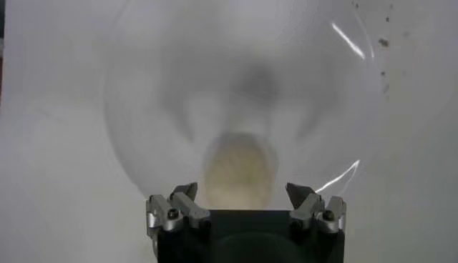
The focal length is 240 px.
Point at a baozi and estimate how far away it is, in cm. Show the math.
Position in the image: (240, 170)
Endpoints: (205, 171), (270, 171)
Size in the image = 270 - 205 = 65 px
Physical size ≈ 8.0 cm
Depth = focal length × physical size / size in the image = 240 × 8.0 / 65 = 29.5 cm
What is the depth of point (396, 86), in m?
0.306
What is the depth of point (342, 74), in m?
0.287
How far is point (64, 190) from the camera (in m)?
0.275
